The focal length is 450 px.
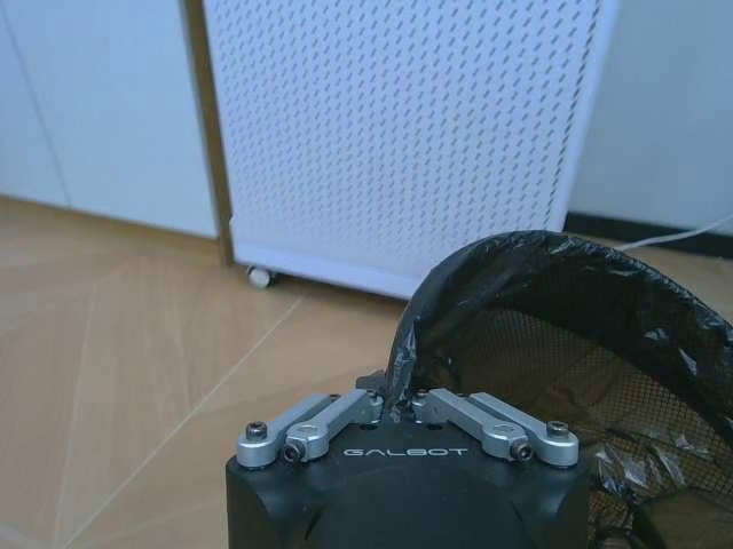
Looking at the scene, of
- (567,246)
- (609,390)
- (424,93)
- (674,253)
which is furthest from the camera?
(674,253)

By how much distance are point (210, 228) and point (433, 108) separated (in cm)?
51.0

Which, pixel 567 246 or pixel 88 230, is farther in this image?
pixel 88 230

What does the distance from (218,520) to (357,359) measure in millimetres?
306

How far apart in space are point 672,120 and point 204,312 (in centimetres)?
103.5

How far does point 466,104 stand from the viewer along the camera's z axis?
0.585m

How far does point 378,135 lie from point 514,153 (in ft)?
0.628

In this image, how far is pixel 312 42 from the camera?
24.41 inches

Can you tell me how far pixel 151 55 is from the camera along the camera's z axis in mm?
746

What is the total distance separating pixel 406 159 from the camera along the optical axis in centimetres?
64.9

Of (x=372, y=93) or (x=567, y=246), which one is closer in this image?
(x=567, y=246)

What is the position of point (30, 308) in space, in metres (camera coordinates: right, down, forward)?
(-0.612, 0.046, 0.807)

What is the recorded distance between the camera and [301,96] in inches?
26.05

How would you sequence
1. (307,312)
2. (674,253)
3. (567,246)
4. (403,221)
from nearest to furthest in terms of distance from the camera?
1. (567,246)
2. (403,221)
3. (307,312)
4. (674,253)

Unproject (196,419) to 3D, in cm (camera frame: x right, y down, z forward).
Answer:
(-23.1, 18.3, 60.1)

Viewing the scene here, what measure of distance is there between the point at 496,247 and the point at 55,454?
59.4cm

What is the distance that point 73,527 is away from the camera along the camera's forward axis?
469 millimetres

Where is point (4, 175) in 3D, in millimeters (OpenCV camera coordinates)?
(-857, -252, 1047)

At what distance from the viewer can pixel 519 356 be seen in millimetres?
263

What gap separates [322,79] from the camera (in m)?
0.639

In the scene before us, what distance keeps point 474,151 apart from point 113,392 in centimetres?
60.7

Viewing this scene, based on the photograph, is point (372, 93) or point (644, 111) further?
point (644, 111)

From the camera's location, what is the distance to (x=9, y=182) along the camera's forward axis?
105.5cm
